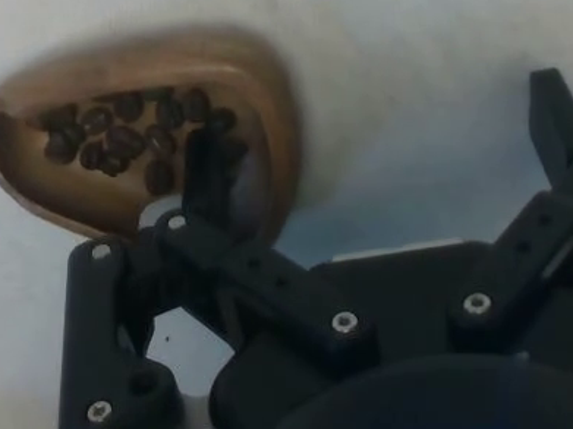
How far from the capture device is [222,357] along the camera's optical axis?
332mm

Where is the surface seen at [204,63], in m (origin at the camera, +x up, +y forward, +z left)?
(0.040, 0.239, 0.022)

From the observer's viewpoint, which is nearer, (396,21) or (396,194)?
(396,21)

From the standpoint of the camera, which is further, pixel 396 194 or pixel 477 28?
pixel 396 194

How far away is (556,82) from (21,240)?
17.9cm

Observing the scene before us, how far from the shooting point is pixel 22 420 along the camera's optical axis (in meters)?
0.360

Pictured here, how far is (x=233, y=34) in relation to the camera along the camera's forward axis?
0.828 feet

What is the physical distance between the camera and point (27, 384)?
34.6 cm

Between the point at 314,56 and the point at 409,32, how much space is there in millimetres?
27

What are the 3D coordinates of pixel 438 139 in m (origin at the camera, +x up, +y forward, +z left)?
(0.023, 0.271, -0.046)

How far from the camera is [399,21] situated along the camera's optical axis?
0.249 metres

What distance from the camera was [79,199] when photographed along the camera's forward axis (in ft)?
0.900

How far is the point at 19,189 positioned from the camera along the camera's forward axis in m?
0.265

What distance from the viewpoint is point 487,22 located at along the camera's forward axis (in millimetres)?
248

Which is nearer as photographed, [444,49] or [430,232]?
[444,49]

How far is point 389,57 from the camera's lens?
0.255m

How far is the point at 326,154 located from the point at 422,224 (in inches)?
1.65

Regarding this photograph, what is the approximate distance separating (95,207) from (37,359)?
9.2 centimetres

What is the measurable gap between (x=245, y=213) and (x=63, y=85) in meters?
0.071

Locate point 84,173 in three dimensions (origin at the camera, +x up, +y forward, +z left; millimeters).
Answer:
(13, 274, 62)
